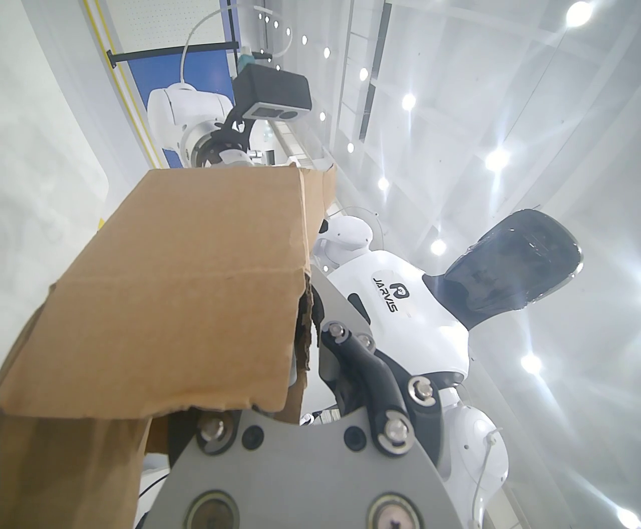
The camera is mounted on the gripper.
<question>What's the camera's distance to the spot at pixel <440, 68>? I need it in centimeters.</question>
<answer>~321.5 cm.</answer>
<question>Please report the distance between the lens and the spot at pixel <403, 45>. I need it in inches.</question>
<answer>~141.2 in.</answer>
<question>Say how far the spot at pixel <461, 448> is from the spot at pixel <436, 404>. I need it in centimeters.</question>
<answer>~38.1 cm.</answer>
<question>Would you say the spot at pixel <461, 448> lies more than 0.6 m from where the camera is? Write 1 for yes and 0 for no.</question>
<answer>0</answer>
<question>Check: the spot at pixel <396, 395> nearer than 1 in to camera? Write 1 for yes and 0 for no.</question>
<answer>0</answer>
